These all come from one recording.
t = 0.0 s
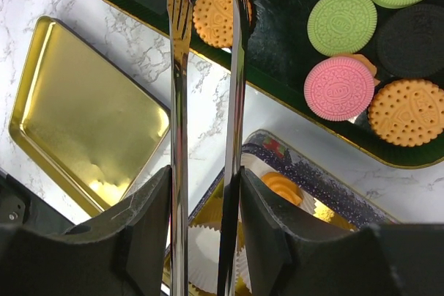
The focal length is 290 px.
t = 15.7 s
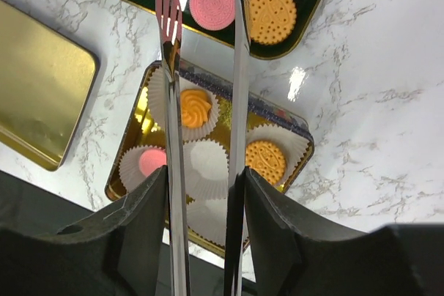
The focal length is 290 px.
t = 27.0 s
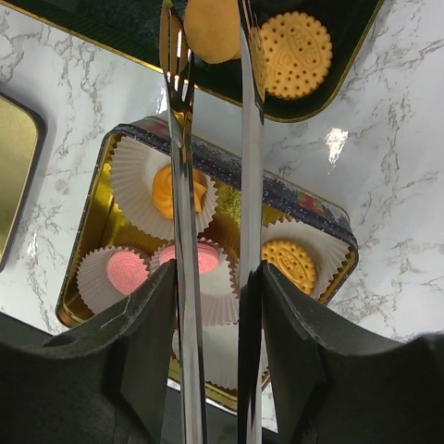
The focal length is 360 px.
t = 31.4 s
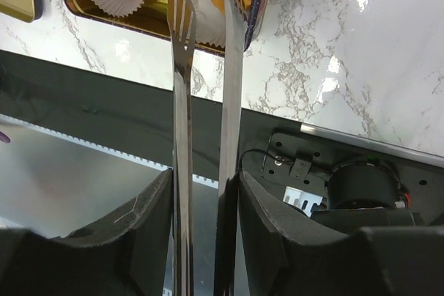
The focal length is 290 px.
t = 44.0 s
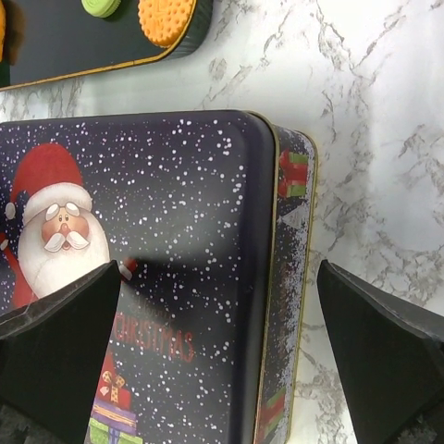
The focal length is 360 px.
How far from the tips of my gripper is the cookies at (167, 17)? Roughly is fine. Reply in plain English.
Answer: The cookies at (167, 17) is 6 inches away.
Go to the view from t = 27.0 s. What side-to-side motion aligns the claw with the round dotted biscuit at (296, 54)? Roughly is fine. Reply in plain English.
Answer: For the round dotted biscuit at (296, 54): 2 inches right.
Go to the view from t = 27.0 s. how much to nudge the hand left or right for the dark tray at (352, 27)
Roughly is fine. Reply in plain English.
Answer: My estimate is 3 inches right.
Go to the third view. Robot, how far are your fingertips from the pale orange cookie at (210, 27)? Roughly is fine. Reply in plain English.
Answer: Something like 6 inches.
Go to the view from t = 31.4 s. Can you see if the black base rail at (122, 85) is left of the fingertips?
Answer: Yes
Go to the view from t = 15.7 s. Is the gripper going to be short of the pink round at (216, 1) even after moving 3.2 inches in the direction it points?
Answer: Yes
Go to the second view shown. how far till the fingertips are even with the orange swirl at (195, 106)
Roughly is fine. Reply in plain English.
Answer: The orange swirl at (195, 106) is 5 inches ahead.
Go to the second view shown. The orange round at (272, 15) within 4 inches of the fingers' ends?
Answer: No
